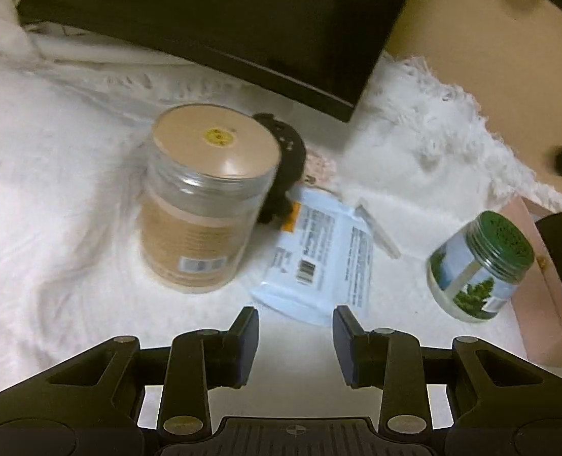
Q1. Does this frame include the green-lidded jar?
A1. Yes.

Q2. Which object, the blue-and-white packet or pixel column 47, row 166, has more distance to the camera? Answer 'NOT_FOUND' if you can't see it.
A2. blue-and-white packet

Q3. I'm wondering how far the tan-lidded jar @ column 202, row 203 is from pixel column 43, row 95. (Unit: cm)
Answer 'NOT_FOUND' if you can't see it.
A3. 20.1

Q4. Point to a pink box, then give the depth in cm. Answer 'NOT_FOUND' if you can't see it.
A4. column 547, row 320, 30.2 cm

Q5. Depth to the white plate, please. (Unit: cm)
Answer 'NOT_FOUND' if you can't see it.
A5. NOT_FOUND

